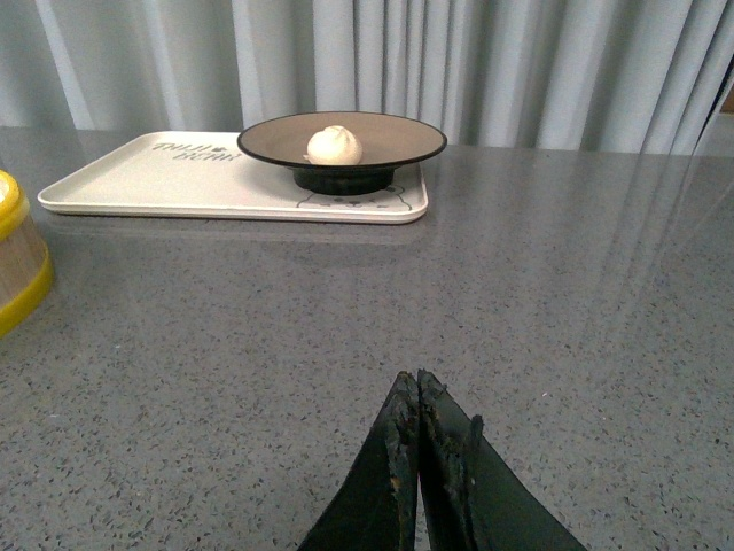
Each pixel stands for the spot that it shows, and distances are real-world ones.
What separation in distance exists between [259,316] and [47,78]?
670 millimetres

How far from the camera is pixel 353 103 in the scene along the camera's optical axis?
67.0 cm

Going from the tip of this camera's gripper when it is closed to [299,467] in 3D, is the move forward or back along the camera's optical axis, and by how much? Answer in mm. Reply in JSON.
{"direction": "forward", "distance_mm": 106}

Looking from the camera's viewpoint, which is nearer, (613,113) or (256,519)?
(256,519)

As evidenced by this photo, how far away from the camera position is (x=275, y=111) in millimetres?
682

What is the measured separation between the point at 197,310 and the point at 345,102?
462 millimetres

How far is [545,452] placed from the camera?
0.216 meters

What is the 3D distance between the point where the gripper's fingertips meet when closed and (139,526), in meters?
0.150

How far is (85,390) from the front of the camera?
0.804 feet

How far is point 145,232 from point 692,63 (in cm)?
69.3

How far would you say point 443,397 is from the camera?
8.9 cm

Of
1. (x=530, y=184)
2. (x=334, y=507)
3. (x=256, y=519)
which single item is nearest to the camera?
(x=334, y=507)

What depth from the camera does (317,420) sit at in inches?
9.05

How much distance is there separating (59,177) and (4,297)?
318 millimetres

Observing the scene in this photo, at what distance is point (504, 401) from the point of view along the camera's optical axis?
244 mm

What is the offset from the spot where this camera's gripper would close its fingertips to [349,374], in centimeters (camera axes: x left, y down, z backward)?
(1.8, 3.1, -15.8)

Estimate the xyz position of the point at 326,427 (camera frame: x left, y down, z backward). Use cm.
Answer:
(2.0, 7.3, -22.6)

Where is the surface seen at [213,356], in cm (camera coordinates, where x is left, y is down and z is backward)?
(9.1, 4.5, -26.9)

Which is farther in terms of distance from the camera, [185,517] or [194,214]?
[194,214]

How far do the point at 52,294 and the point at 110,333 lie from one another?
7.7cm

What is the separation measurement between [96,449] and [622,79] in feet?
2.415

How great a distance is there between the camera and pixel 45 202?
428mm

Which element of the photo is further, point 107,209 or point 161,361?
point 107,209

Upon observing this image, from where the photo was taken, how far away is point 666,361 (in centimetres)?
27.3

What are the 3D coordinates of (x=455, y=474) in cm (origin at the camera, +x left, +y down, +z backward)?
(-1.3, 2.9, -6.8)

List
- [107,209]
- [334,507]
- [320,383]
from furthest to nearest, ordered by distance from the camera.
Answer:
[107,209] → [320,383] → [334,507]

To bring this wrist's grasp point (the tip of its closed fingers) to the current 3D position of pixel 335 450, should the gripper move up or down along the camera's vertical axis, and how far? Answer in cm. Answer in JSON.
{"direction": "down", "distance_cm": 5.7}
